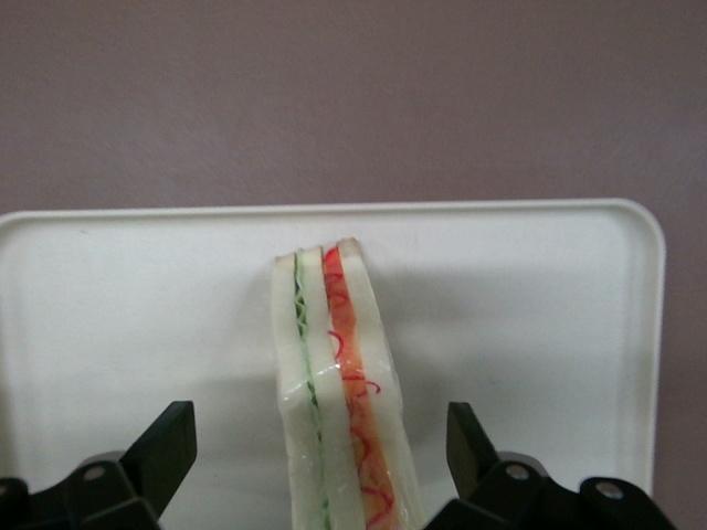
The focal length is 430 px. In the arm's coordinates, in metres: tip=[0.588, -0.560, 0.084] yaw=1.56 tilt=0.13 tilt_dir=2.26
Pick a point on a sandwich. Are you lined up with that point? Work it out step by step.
Sandwich: at (337, 387)
Spot straight below the gripper: (324, 399)
Gap right in the image: about 0.006 m
Gap up in the image: about 0.003 m
Image right, in the arm's axes = (cos(yaw), sin(yaw)) = (cos(1.56), sin(1.56)) = (0.011, 1.000)
Image up, in the arm's axes = (-sin(yaw), cos(yaw)) = (-1.000, 0.011)
Move = gap right * image right + gap up * image up = 0.006 * (0.011, 1.000) + 0.003 * (-1.000, 0.011) = (-0.003, 0.006) m
New position = tip + move = (0.588, -0.560) + (-0.003, 0.006) = (0.585, -0.554) m
Length of the move = sqrt((-0.003)^2 + 0.006^2) = 0.007 m
Lined up (within 0.02 m)? 0.007 < 0.02, so yes
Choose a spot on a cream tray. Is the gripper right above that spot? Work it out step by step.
Cream tray: at (134, 287)
Spot straight below the gripper: (324, 399)
Gap right in the image: about -0.099 m
Gap up in the image: about 0.038 m
Image right, in the arm's axes = (cos(yaw), sin(yaw)) = (cos(1.56), sin(1.56)) = (0.011, 1.000)
Image up, in the arm's axes = (-sin(yaw), cos(yaw)) = (-1.000, 0.011)
Move = gap right * image right + gap up * image up = -0.099 * (0.011, 1.000) + 0.038 * (-1.000, 0.011) = (-0.039, -0.099) m
New position = tip + move = (0.588, -0.560) + (-0.039, -0.099) = (0.549, -0.659) m
Length of the move = sqrt((-0.039)^2 + (-0.099)^2) = 0.106 m
Lined up (within 0.02 m)? 0.106 >= 0.02, so no
